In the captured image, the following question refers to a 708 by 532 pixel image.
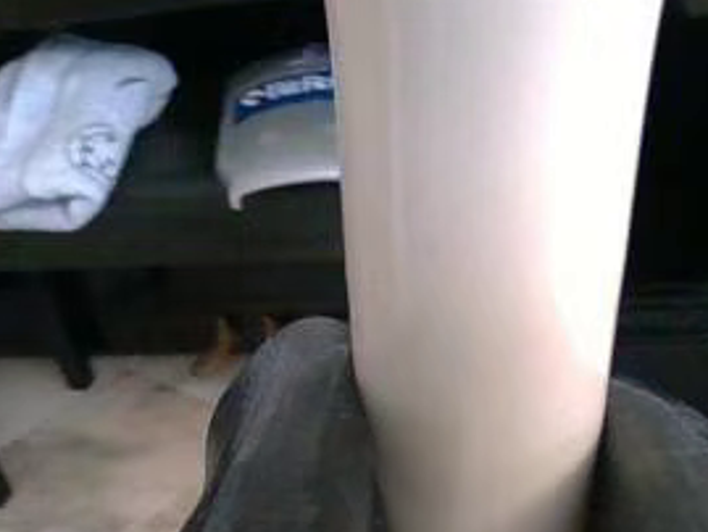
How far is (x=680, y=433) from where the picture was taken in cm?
8.0

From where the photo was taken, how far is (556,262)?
7.4cm

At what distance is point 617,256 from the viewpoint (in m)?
0.077

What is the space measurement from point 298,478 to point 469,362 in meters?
0.015

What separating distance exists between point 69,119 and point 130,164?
70 mm

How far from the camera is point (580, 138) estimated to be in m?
0.070

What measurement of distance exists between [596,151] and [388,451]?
3.0 cm

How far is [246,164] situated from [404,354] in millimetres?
905

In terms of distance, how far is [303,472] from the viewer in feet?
0.253

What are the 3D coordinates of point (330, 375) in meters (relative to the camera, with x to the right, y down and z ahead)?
(-0.002, 0.009, 0.090)

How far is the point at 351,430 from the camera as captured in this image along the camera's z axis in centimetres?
8.4

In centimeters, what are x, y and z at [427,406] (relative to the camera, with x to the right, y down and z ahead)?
(0.6, 1.1, 8.1)

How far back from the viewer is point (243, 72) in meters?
1.112

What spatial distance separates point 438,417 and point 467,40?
0.029 meters

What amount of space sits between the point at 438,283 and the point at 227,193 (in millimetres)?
915

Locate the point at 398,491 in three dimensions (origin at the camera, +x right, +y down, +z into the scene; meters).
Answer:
(0.004, 0.018, 0.086)

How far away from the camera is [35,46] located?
45.62 inches

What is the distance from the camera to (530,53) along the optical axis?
0.067 m
